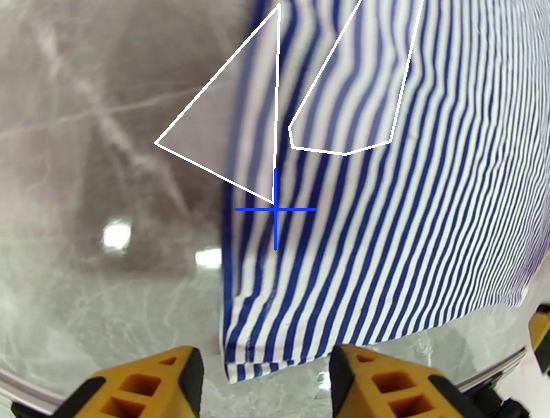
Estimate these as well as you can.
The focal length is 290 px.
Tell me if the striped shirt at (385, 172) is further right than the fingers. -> yes
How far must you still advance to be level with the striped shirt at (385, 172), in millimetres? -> Close to 56 mm.
